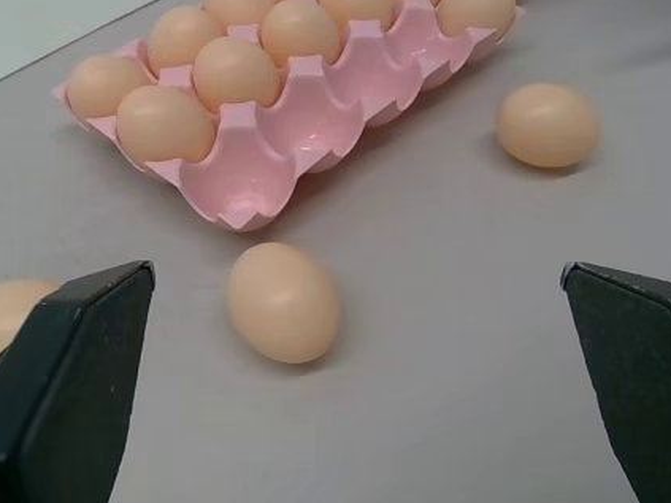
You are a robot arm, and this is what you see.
Quick check: width of the pale orange egg at (297,27)?
A) 0.039 m B) 0.077 m
-> A
If I'm looking through this camera, how far away is the egg carton?
A) 0.470 m B) 0.274 m
-> B
How much distance separates the camera from the pale orange egg at (297,27)?
A) 1.384 m B) 2.957 m C) 0.648 m D) 0.303 m
-> D
